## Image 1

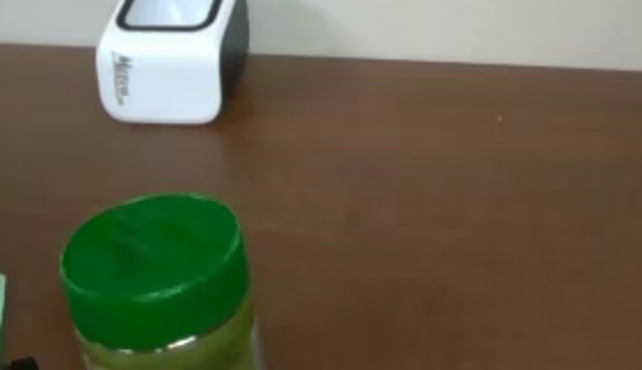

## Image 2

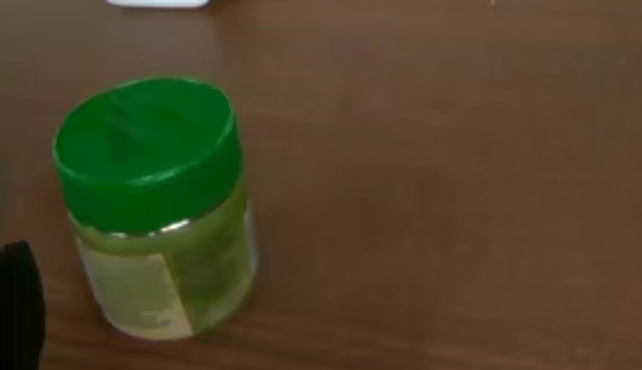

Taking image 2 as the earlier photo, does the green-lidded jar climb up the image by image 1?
no
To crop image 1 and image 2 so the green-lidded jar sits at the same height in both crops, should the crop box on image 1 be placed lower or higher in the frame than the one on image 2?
lower
